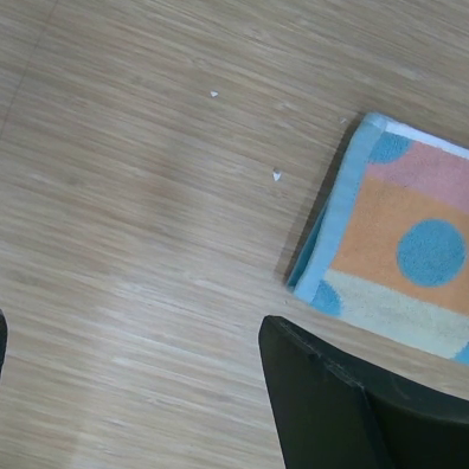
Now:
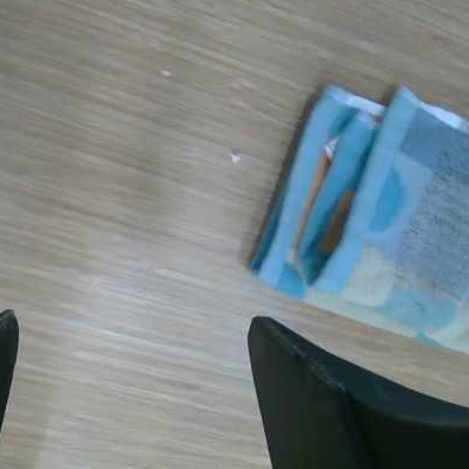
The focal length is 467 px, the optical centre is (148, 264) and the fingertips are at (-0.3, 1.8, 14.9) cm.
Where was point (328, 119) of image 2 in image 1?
[369, 142]
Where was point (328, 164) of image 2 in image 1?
[369, 186]
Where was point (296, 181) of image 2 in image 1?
[336, 201]
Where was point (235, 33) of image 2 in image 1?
[280, 58]
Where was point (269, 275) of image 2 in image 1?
[305, 291]
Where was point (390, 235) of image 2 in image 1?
[429, 259]
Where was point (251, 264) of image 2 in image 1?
[288, 280]
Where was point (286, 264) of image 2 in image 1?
[322, 282]
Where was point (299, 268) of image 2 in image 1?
[335, 286]
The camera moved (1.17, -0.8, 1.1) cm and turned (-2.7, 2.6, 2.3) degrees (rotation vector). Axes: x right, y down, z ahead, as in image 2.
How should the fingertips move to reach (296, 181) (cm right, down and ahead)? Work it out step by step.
Match in image 1: (336, 201)
Lens distortion: small
Without the rotation = (336, 201) rotated by (2.7, -2.6, -2.3) degrees = (310, 173)
Parallax in x = 310 − 296 = 14 px
Pixels from centre = 310 − 148 = 162 px
Depth = (focal length × move right − pixels from centre × move ahead) ÷ parallax = (467 × 1.17 − 162 × 1.1) ÷ 14 = (546.39 − 178.2) ÷ 14 = 368.19 ÷ 14 = 26.3 cm
Right of the camera = (x − centre x) × depth ÷ focal length = (296 − 148) × 26.3 ÷ 467 = 8.3 cm
Down from the camera = (y − centre y) × depth ÷ focal length = (181 − 264) × 26.3 ÷ 467 = -4.7 cm
Offset = (right, down, depth) − fingertips = (8.3, -4.7, 26.3) − (-0.3, 1.8, 14.9) = (8.6, -6.5, 11.4) cm
Between the fingers? no
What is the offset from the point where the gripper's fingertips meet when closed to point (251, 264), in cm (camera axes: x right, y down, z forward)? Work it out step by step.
Match in image 1: (288, 280)
Lens distortion: small
Without the rotation = (288, 280) rotated by (2.7, -2.6, -2.3) degrees = (265, 253)
Parallax in x = 265 − 251 = 14 px
Pixels from centre = 265 − 148 = 117 px
Depth = (focal length × move right − pixels from centre × move ahead) ÷ parallax = (467 × 1.17 − 117 × 1.1) ÷ 14 = (546.39 − 128.7) ÷ 14 = 417.69 ÷ 14 = 29.8 cm
Right of the camera = (x − centre x) × depth ÷ focal length = (251 − 148) × 29.8 ÷ 467 = 6.6 cm
Down from the camera = (y − centre y) × depth ÷ focal length = (264 − 264) × 29.8 ÷ 467 = 0.0 cm
Offset = (right, down, depth) − fingertips = (6.6, 0.0, 29.8) − (-0.3, 1.8, 14.9) = (6.9, -1.8, 14.9) cm
Between the fingers? no
